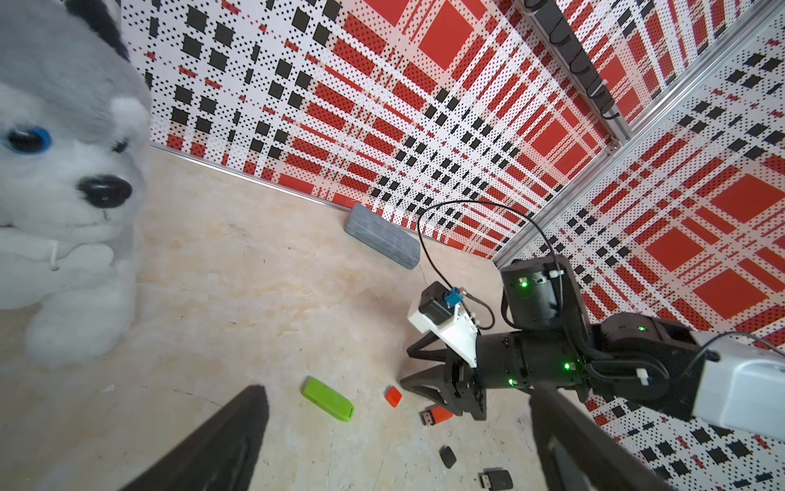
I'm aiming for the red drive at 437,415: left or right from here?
Right.
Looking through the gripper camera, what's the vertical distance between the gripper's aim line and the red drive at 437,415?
Down by 26.6 centimeters.
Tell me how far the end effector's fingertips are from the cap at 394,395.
Roughly 28.3 centimeters.
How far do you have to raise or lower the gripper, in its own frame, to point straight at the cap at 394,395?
Down by 22.9 centimeters.
